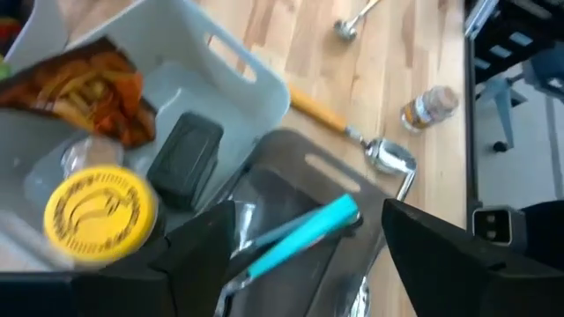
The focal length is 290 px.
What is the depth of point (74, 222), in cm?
13.7
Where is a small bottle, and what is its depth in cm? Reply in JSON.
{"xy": [430, 105], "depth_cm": 32.9}
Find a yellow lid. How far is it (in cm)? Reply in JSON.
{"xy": [100, 209], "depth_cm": 14.1}
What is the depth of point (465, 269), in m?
0.065
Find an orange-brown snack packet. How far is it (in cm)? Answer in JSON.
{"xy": [92, 81], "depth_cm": 18.8}
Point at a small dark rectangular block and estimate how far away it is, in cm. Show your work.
Pixel: (184, 158)
Opposite edges: (167, 204), (204, 117)
Size in pixels = √((204 − 167)² + (204 − 117)²) = 95 px
Real size ≈ 6.5 cm
Depth = focal length × real size / size in pixels = 290 × 6.5 / 95 = 19.8 cm
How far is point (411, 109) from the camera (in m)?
0.354
